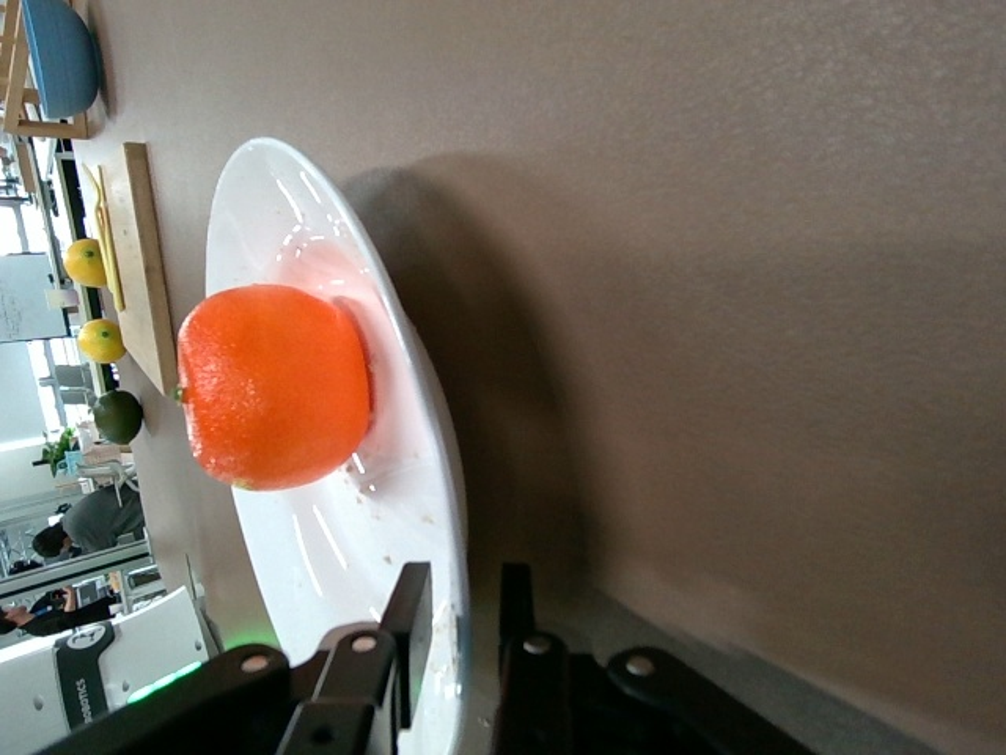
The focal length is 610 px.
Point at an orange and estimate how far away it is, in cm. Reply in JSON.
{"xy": [275, 386], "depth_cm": 18.9}
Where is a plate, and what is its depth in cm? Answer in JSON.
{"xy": [315, 220], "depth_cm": 21.1}
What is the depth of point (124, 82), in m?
0.58
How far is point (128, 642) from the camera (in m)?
0.70
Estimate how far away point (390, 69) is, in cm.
18.8
